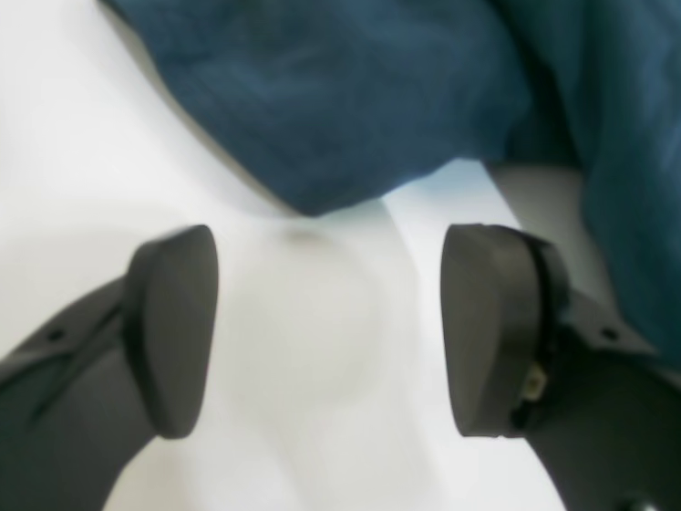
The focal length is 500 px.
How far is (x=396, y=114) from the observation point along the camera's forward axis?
12.3 centimetres

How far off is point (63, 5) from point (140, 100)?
0.119 ft

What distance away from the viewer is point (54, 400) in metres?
0.07

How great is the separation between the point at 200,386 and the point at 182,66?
0.08 metres

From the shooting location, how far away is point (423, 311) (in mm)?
133

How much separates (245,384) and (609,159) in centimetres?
10.3

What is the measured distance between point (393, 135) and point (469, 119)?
2.2cm

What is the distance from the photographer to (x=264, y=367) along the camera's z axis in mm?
120

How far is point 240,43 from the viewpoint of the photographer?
13.5 centimetres

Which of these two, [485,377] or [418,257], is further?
[418,257]

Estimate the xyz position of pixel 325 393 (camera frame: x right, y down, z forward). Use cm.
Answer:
(-0.4, 3.4, 12.0)

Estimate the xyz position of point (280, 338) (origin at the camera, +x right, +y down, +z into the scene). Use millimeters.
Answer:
(-15, 21, 123)

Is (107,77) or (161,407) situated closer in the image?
(161,407)

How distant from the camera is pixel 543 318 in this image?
79 millimetres

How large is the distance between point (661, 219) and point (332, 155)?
0.259 ft

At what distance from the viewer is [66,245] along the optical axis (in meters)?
0.12

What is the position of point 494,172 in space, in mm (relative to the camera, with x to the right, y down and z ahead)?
(47, -25, 154)

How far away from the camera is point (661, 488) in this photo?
0.06 metres

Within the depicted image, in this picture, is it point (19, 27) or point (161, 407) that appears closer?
point (161, 407)

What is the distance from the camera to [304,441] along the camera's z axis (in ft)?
0.38

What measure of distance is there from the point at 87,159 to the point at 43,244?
2.5cm
